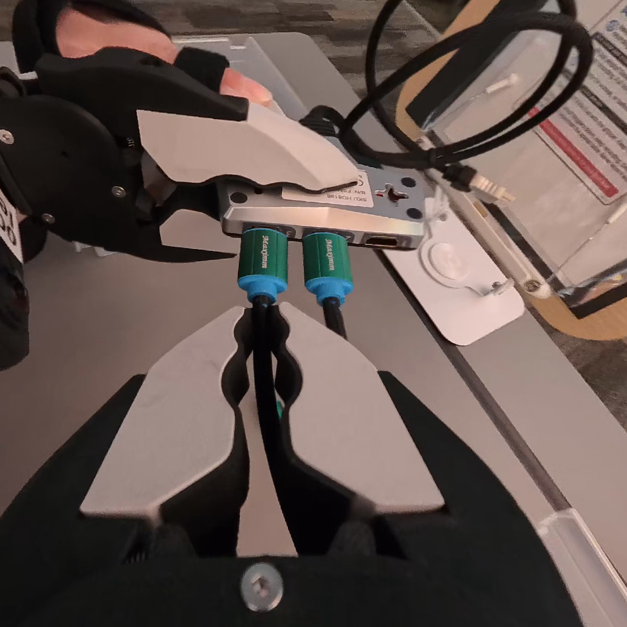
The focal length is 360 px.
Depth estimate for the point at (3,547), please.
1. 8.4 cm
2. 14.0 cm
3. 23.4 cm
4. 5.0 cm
4
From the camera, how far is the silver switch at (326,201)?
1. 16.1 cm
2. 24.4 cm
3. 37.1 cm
1
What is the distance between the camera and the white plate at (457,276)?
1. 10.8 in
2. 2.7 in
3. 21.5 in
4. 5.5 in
3
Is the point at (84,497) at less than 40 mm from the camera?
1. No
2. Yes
1
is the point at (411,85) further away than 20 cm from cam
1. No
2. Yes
2
